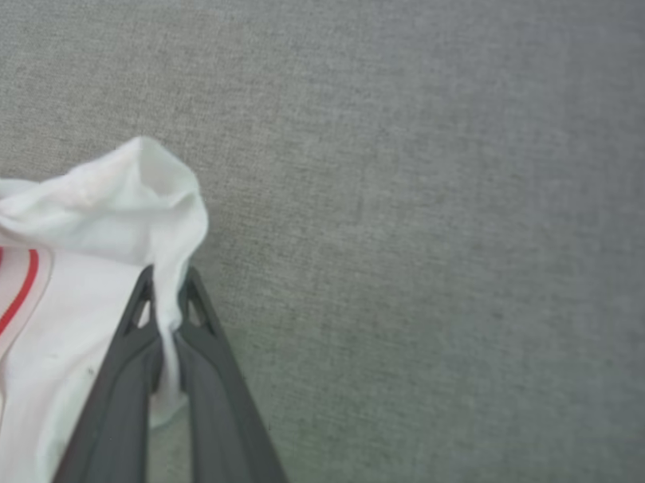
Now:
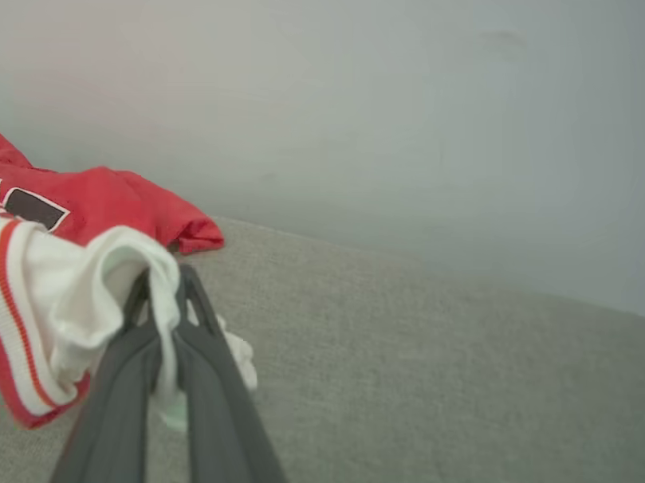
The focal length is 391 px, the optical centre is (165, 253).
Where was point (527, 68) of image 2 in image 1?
out of view
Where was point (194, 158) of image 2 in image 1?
out of view
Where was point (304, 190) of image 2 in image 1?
out of view
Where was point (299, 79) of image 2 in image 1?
out of view
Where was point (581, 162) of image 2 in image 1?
out of view
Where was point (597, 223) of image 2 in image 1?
out of view
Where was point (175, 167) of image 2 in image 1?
out of view
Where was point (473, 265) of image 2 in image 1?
out of view
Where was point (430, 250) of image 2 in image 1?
out of view
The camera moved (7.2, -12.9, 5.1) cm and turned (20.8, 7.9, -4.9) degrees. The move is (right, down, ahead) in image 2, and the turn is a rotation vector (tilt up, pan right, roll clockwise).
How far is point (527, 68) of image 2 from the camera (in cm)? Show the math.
In image 1: out of view, so can't triangulate
Estimated depth ≈ 27.0 cm
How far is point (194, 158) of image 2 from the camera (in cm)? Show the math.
In image 1: out of view, so can't triangulate
Estimated depth ≈ 41.5 cm
